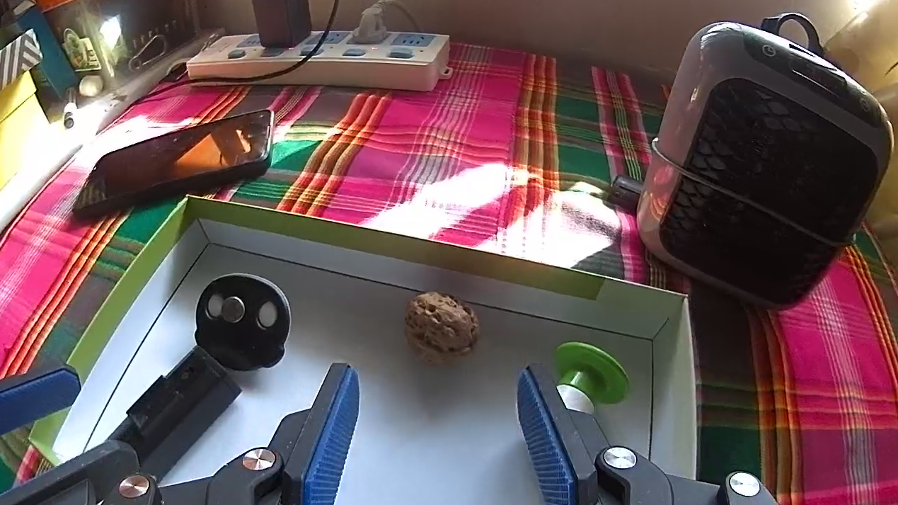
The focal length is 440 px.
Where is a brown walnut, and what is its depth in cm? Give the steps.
Position in the image: (441, 326)
Edges: (404, 328), (479, 324)
Span in pixels = sqrt((479 - 404)^2 + (328 - 324)^2) = 75 px
Real span ≈ 2.9 cm
Distance = focal length * real span / span in pixels = 440 * 2.9 / 75 = 17.0 cm
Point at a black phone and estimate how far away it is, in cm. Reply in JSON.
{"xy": [176, 163], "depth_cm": 26.1}
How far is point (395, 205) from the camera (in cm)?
24.4
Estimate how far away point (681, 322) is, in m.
0.155
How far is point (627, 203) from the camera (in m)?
0.249
